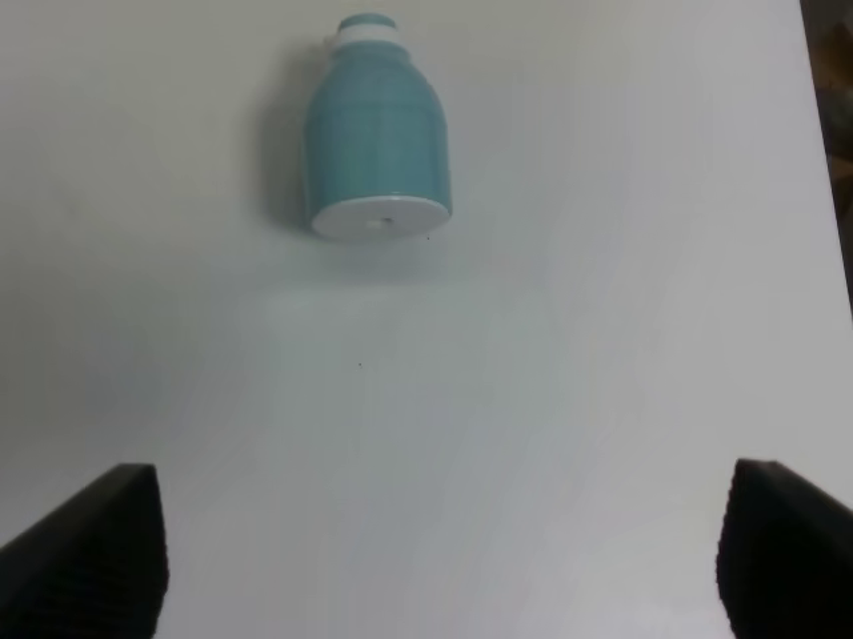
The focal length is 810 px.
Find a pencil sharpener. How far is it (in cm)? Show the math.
Pixel: (376, 131)
Edge pixels: (303, 130), (445, 121)
Size in pixels = √((445 - 303)² + (130 - 121)²) = 142 px
Physical size ≈ 5.9 cm
Distance = focal length × physical size / size in pixels = 810 × 5.9 / 142 = 33.7 cm
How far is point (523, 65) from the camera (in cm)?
42.9
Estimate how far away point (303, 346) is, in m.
0.387
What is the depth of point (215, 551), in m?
0.366
